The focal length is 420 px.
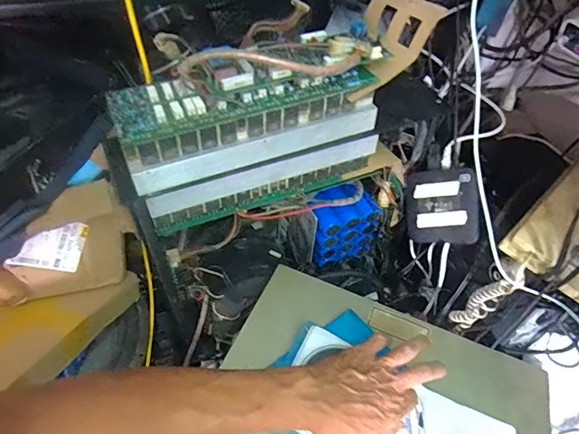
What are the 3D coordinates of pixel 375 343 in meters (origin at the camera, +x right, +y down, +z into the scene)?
(0.100, 0.148, 0.495)

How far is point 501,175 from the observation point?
600 mm

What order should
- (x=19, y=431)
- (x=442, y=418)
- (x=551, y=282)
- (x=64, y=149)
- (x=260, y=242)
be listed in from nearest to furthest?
1. (x=19, y=431)
2. (x=551, y=282)
3. (x=64, y=149)
4. (x=442, y=418)
5. (x=260, y=242)

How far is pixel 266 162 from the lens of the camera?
535 mm

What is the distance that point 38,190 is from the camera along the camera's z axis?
0.517m

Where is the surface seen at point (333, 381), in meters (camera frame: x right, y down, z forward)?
(0.045, 0.167, 0.429)

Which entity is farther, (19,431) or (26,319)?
(26,319)

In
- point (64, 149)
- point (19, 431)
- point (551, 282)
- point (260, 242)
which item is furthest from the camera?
point (260, 242)

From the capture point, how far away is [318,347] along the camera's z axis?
1.764 feet

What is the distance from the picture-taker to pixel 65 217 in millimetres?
512

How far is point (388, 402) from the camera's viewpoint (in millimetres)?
447

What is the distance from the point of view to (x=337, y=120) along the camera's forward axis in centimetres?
54.1

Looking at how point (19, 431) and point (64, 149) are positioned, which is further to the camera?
point (64, 149)

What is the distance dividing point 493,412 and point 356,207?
0.330m

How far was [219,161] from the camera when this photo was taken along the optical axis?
0.505 metres

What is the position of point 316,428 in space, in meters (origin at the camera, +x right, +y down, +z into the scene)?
(0.026, 0.204, 0.408)

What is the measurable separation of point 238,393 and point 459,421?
1.202 ft

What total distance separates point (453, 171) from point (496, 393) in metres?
0.303

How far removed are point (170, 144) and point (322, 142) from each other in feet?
0.637

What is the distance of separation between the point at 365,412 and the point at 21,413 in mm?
300

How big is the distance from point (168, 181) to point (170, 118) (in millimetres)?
72

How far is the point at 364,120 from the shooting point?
0.555 m

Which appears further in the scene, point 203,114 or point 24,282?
point 24,282
